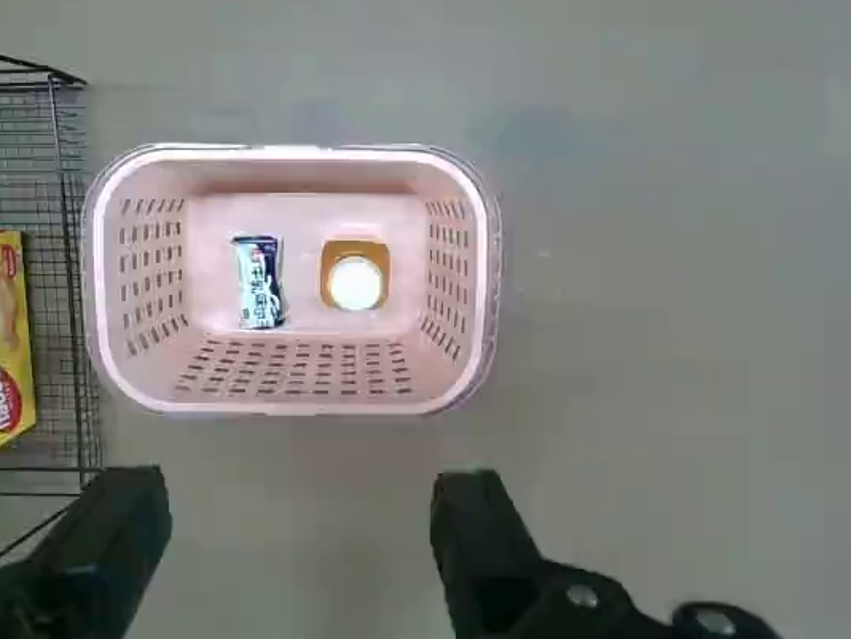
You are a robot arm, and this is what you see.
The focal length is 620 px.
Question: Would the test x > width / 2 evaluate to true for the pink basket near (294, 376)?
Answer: No.

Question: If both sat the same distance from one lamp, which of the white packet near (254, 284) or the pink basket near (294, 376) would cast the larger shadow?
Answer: The pink basket.

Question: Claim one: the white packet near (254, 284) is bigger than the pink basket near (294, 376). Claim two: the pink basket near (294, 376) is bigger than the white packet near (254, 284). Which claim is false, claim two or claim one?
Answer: Claim one.

